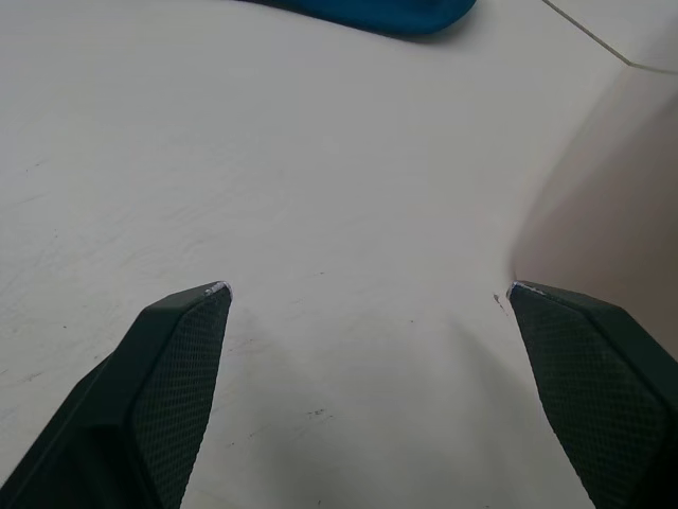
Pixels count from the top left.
How far does the camera sit from point (84, 301)? 0.128 meters.
Check whether the distance from the camera to point (33, 208) exceeds 0.3 meters. Write 1 for yes and 0 for no. 0
Please compare point (476, 338) and point (478, 470) and say which is nearer to the camera. Point (478, 470).
Report the depth value at point (168, 195). 0.148 meters.
Compared with point (305, 287), is point (357, 18) closer to the camera? Write 1 for yes and 0 for no. 0
Measure the straight-line distance from point (305, 287) to point (478, 470). 0.075 meters.
Point (168, 195) and point (476, 338): distance? 0.119 meters.
In the actual world, point (84, 301) is how far from point (33, 208)? 0.040 meters.
